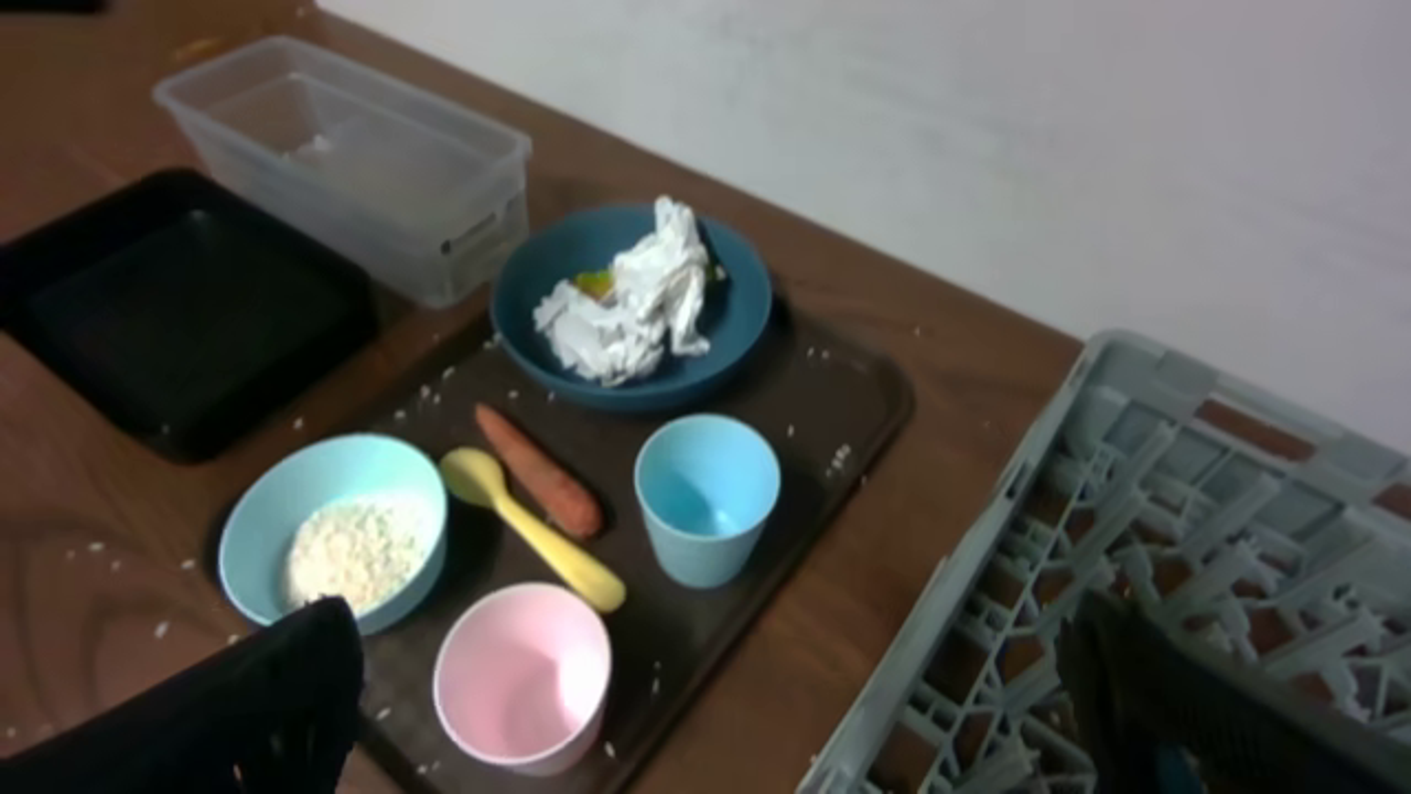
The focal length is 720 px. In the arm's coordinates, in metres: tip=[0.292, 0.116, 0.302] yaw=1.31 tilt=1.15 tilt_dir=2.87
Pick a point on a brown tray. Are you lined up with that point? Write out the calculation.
Brown tray: pixel (821, 387)
Going straight down, the gripper lands: below the picture
Gap right in the picture ≈ 0.092 m
Gap up in the picture ≈ 0.315 m
Picture right, in the arm's axes = (cos(yaw), sin(yaw)) = (cos(1.31), sin(1.31)) = (0.258, 0.966)
Picture up, in the arm's axes = (-sin(yaw), cos(yaw)) = (-0.966, 0.258)
Move = gap right × picture right + gap up × picture up = 0.092 × (0.258, 0.966) + 0.315 × (-0.966, 0.258) = (-0.281, 0.170) m
New position = tip + move = (0.292, 0.116) + (-0.281, 0.170) = (0.011, 0.286) m
Distance to move = √((-0.281)² + 0.170²) = 0.328 m
Lined up (within 0.02 m)? 0.328 ≥ 0.02, so no
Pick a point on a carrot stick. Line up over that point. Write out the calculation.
Carrot stick: pixel (565, 499)
Going straight down, the gripper lands: below the picture
Gap right in the picture ≈ -0.077 m
Gap up in the picture ≈ 0.200 m
Picture right, in the arm's axes = (cos(yaw), sin(yaw)) = (cos(1.31), sin(1.31)) = (0.258, 0.966)
Picture up, in the arm's axes = (-sin(yaw), cos(yaw)) = (-0.966, 0.258)
Move = gap right × picture right + gap up × picture up = -0.077 × (0.258, 0.966) + 0.200 × (-0.966, 0.258) = (-0.213, -0.023) m
New position = tip + move = (0.292, 0.116) + (-0.213, -0.023) = (0.079, 0.093) m
Distance to move = √((-0.213)² + (-0.023)²) = 0.214 m
Already lined up (within 0.02 m)? 0.214 ≥ 0.02, so no
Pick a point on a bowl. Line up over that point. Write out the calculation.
Bowl: pixel (364, 464)
Going straight down, the gripper lands: below the picture
Gap right in the picture ≈ -0.201 m
Gap up in the picture ≈ 0.218 m
Picture right, in the arm's axes = (cos(yaw), sin(yaw)) = (cos(1.31), sin(1.31)) = (0.258, 0.966)
Picture up, in the arm's axes = (-sin(yaw), cos(yaw)) = (-0.966, 0.258)
Move = gap right × picture right + gap up × picture up = -0.201 × (0.258, 0.966) + 0.218 × (-0.966, 0.258) = (-0.262, -0.138) m
New position = tip + move = (0.292, 0.116) + (-0.262, -0.138) = (0.030, -0.022) m
Distance to move = √((-0.262)² + (-0.138)²) = 0.296 m
Already lined up (within 0.02 m)? 0.296 ≥ 0.02, so no
